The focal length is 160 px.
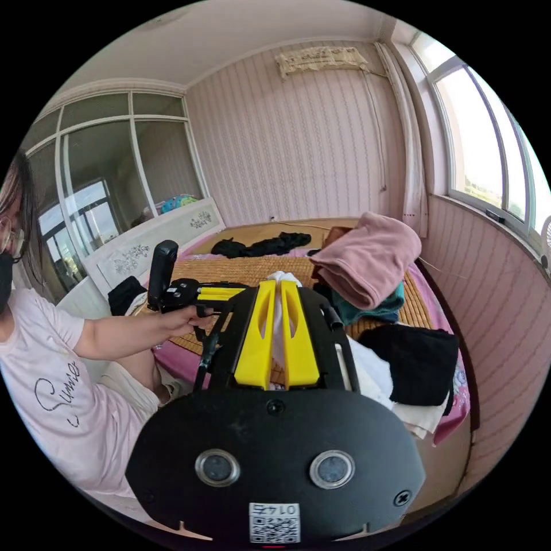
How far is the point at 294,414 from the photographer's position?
0.137ft

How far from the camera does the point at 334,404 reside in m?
0.043

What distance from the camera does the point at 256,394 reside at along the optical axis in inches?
1.89
